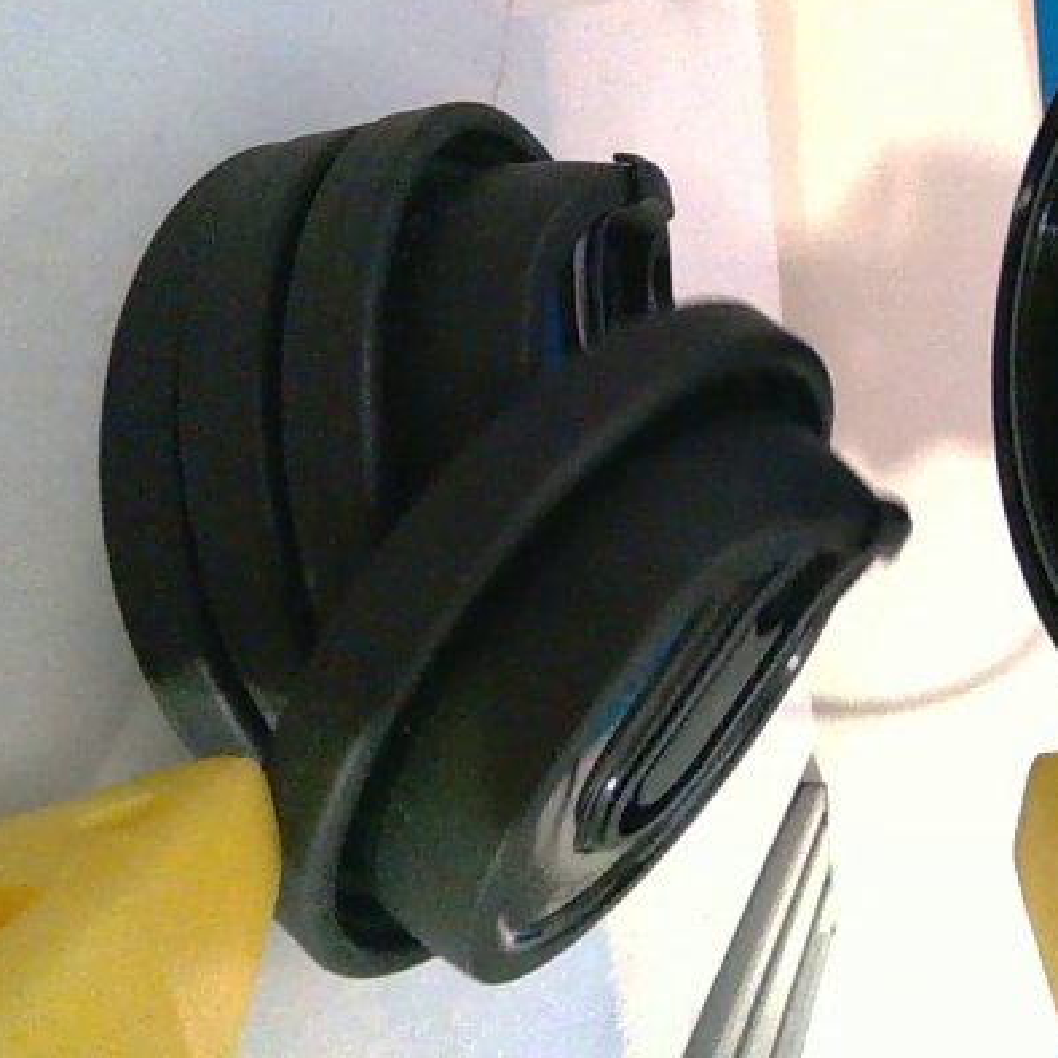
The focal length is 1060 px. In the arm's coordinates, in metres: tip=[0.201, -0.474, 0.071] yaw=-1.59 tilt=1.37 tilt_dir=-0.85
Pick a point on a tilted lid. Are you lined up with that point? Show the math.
Tilted lid: at (574, 657)
Spot straight below the gripper: (587, 804)
Offset right in the picture ≈ -0.010 m
Offset up in the picture ≈ 0.013 m
Picture right, in the arm's axes = (cos(yaw), sin(yaw)) = (cos(-1.59), sin(-1.59)) = (-0.019, -1.000)
Picture up, in the arm's axes = (-sin(yaw), cos(yaw)) = (1.000, -0.019)
Move = offset right × picture right + offset up × picture up = -0.010 × (-0.019, -1.000) + 0.013 × (1.000, -0.019) = (0.013, 0.010) m
New position = tip + move = (0.201, -0.474) + (0.013, 0.010) = (0.214, -0.464) m
Distance to move = √(0.013² + 0.010²) = 0.016 m
Lined up (within 0.02 m)? 0.016 < 0.02, so yes
